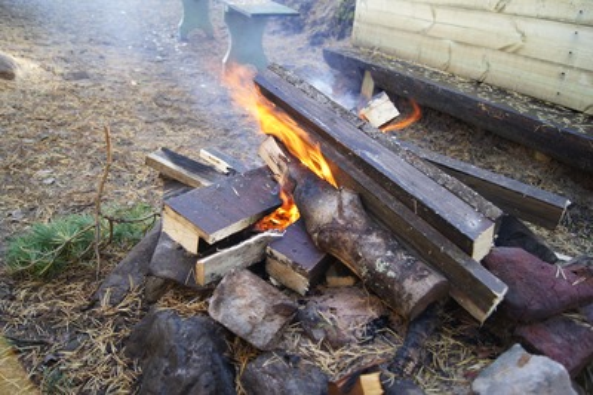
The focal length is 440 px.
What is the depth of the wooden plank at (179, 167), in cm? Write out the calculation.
Endpoints: (147, 155), (214, 182)
Physical size ≈ 25.5 cm
Size in pixels = √((214 − 147)² + (182 − 155)²) = 72 px
Depth = focal length × physical size ÷ size in pixels = 440 × 25.5 ÷ 72 = 155.8 cm
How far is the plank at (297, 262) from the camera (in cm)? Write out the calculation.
Endpoints: (275, 240), (313, 285)
Physical size ≈ 16.2 cm
Size in pixels = √((313 − 275)² + (285 − 240)²) = 59 px
Depth = focal length × physical size ÷ size in pixels = 440 × 16.2 ÷ 59 = 120.8 cm
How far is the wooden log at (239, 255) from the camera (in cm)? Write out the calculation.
Endpoints: (194, 273), (283, 235)
Physical size ≈ 25.5 cm
Size in pixels = √((283 − 194)² + (273 − 235)²) = 97 px
Depth = focal length × physical size ÷ size in pixels = 440 × 25.5 ÷ 97 = 115.7 cm
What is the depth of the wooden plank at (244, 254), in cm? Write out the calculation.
Endpoints: (194, 273), (283, 234)
Physical size ≈ 25.5 cm
Size in pixels = √((283 − 194)² + (273 − 234)²) = 97 px
Depth = focal length × physical size ÷ size in pixels = 440 × 25.5 ÷ 97 = 115.7 cm
